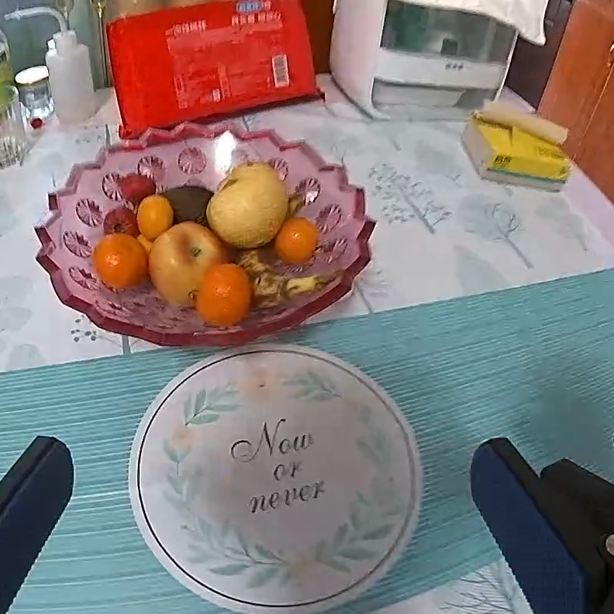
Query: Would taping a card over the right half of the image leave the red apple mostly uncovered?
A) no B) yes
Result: B
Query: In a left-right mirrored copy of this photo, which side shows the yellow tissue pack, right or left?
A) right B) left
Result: B
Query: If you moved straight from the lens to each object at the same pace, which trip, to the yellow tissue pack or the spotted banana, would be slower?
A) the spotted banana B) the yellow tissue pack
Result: B
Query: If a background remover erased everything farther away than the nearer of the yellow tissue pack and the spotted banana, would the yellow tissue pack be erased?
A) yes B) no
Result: A
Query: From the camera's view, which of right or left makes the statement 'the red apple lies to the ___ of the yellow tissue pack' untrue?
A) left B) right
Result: B
